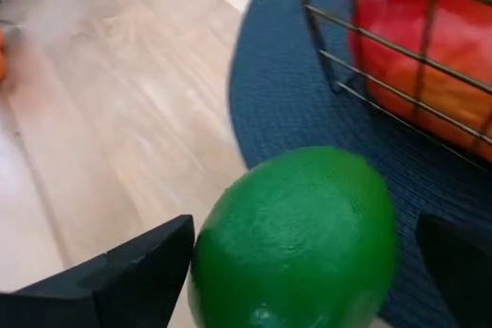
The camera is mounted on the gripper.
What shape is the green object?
Rounded, roughly egg-shaped
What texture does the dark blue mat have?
The mat has a woven texture.
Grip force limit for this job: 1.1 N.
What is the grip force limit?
1.1 N
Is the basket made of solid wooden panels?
No, the basket is made of thin wire.
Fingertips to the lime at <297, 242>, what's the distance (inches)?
1.0
